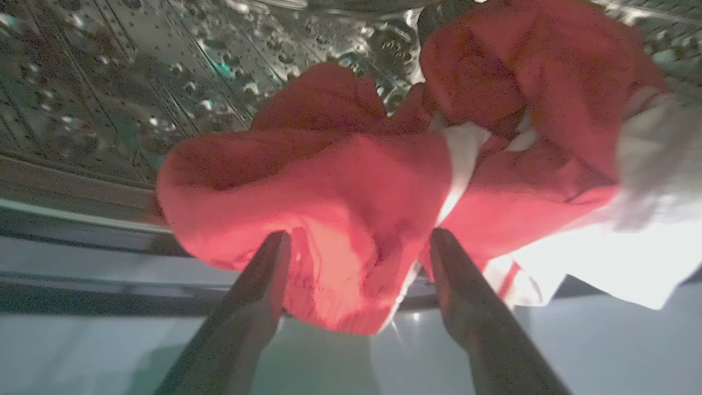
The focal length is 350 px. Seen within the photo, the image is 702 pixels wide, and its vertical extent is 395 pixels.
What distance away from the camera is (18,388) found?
12.4 centimetres

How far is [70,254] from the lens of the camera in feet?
0.503

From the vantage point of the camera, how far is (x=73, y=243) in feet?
0.512

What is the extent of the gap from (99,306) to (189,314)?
36 mm

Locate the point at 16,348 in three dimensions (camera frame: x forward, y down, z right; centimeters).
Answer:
(13.0, 5.7, -12.6)

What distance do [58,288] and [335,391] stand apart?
0.402 ft

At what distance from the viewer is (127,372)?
0.139m

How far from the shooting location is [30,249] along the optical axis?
14.8cm

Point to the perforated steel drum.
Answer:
[91,56]

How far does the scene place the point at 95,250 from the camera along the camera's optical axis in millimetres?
158

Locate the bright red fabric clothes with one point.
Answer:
[343, 186]

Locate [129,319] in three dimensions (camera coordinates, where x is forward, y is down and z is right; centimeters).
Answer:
(14.9, 5.2, -9.4)

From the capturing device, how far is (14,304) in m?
0.137

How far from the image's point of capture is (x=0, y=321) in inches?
5.21
